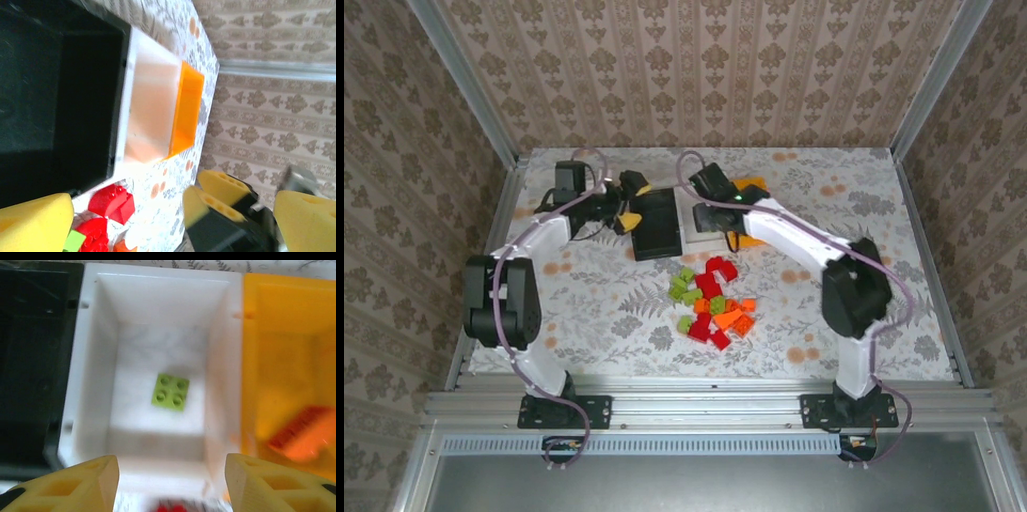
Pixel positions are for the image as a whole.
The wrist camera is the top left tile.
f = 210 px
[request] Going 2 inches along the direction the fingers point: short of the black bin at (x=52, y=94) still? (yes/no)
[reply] yes
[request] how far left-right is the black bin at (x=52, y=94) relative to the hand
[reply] left by 120 millimeters
